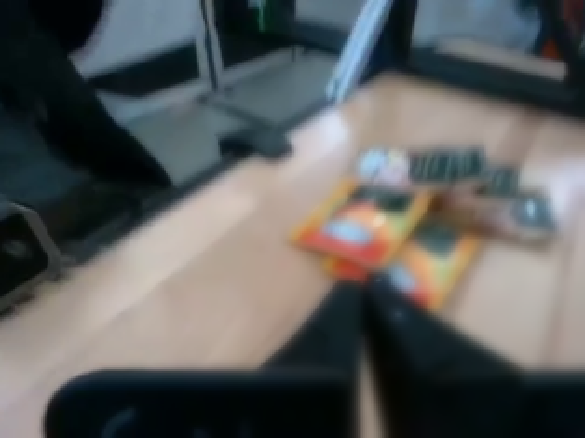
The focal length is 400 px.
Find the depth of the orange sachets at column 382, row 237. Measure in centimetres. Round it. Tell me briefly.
Maybe 23 centimeters.
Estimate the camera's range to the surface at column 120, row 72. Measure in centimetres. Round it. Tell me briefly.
Estimated at 200 centimeters.
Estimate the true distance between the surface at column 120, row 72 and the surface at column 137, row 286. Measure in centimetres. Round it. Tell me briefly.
Close to 208 centimeters.
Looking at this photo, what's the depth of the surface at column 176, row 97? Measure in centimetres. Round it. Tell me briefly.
It's 231 centimeters away.
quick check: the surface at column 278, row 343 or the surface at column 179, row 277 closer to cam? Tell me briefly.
The surface at column 278, row 343, by the look of it.
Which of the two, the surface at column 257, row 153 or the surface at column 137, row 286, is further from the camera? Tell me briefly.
The farther one is the surface at column 257, row 153.
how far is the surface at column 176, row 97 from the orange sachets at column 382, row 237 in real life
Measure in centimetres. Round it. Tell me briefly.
They're about 231 centimeters apart.
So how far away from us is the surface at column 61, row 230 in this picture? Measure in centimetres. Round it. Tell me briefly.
Maybe 22 centimeters.
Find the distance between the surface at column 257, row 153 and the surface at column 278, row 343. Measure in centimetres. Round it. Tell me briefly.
approx 17 centimeters
